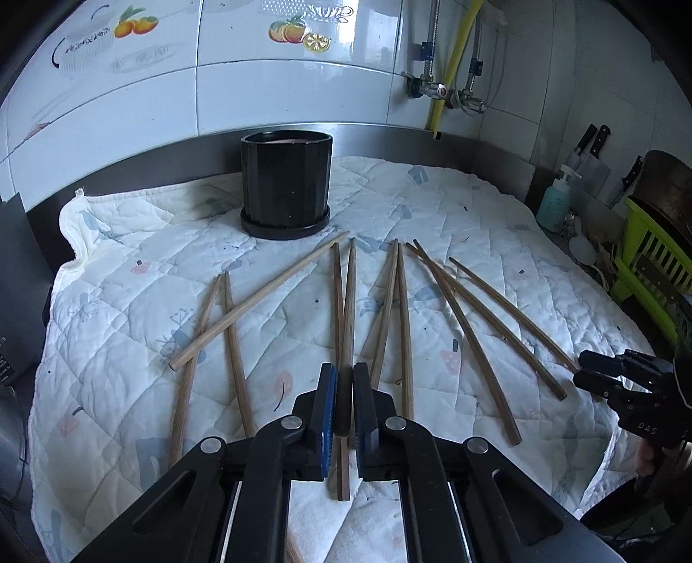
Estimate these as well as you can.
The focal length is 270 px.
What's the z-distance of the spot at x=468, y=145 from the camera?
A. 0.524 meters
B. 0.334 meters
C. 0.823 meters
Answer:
A. 0.524 meters
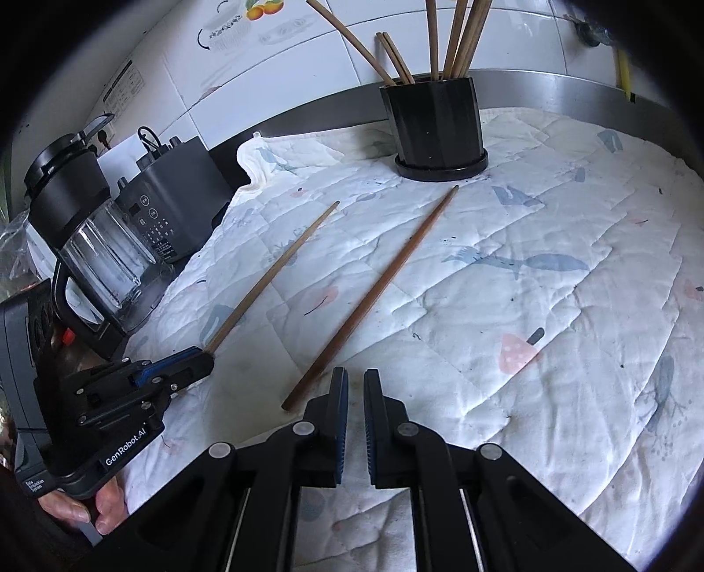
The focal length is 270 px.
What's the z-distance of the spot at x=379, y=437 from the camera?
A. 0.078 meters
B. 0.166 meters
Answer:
A. 0.078 meters
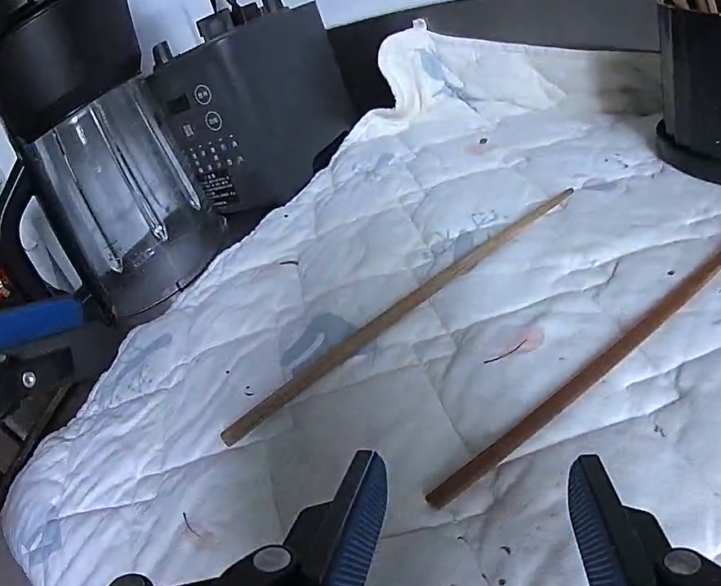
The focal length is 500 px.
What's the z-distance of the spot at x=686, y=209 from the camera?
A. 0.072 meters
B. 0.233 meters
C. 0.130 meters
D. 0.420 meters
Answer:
B. 0.233 meters
